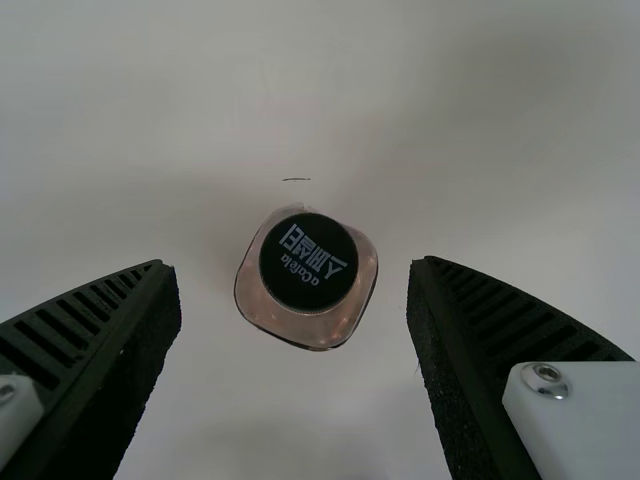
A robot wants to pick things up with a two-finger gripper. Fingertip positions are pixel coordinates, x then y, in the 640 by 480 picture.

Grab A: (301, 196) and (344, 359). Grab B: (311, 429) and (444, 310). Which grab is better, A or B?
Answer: A

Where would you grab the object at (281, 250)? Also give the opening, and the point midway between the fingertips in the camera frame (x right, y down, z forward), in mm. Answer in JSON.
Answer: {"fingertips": [[234, 243], [373, 337]], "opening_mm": 79, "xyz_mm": [-8, 26, 185]}

